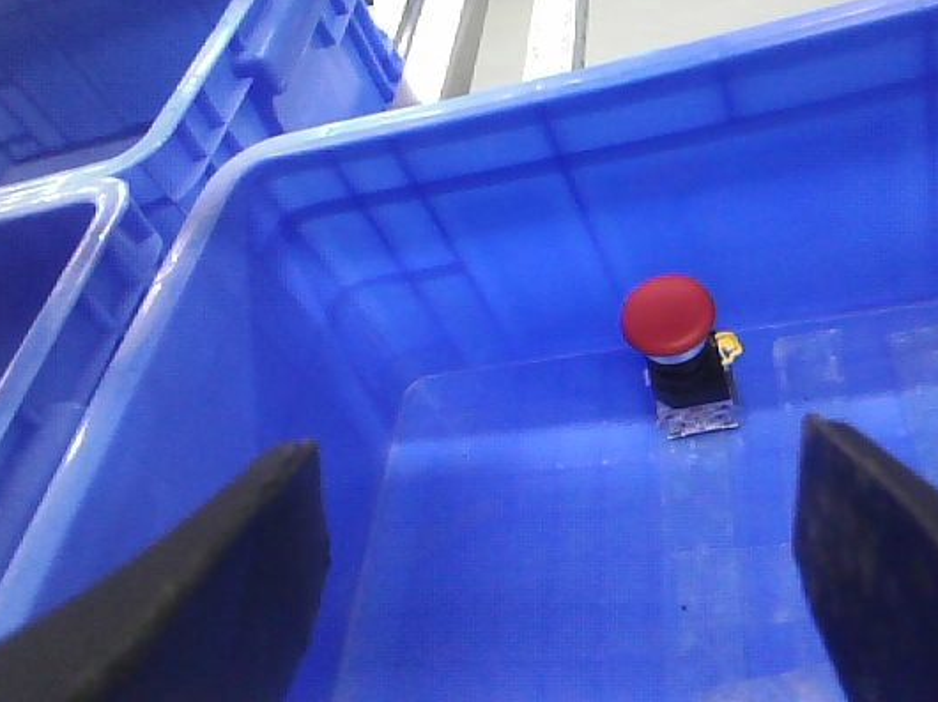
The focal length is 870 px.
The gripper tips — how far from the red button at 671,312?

Around 24 cm to the red button at 671,312.

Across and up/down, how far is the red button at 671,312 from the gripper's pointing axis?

Go 5 cm right and 7 cm down.

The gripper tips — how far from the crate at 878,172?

Around 27 cm to the crate at 878,172.

